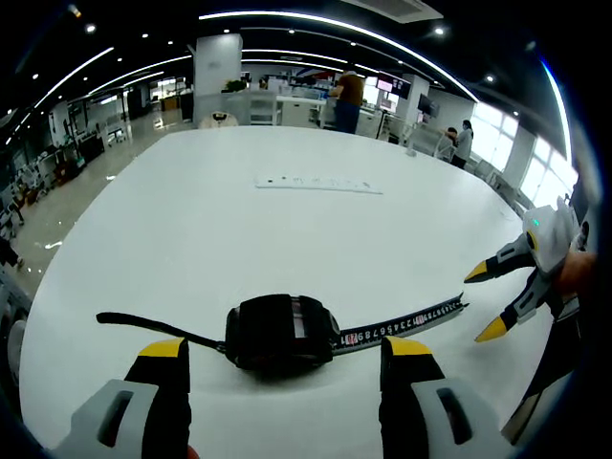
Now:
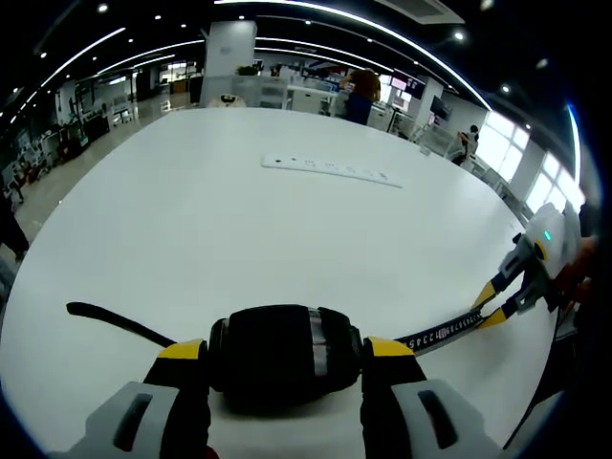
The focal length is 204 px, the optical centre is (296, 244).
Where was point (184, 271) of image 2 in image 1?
[199, 282]
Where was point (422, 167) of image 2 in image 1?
[407, 170]
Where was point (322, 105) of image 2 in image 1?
[312, 113]
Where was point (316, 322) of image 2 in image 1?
[296, 305]
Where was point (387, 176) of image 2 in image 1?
[371, 185]
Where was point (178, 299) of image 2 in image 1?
[196, 305]
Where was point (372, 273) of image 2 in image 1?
[354, 274]
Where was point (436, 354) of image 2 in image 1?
[416, 339]
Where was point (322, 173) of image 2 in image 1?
[310, 189]
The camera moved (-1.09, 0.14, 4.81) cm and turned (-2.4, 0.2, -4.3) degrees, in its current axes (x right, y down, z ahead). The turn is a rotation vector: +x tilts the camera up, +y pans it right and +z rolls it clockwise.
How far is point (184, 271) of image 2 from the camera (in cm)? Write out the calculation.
Same point in image 1: (199, 282)
Lens distortion: too large to triangulate
Depth by eye ≈ 17.4 cm
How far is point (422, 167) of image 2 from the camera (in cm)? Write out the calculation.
Same point in image 1: (407, 170)
Lens distortion: too large to triangulate
Depth by eye ≈ 57.3 cm
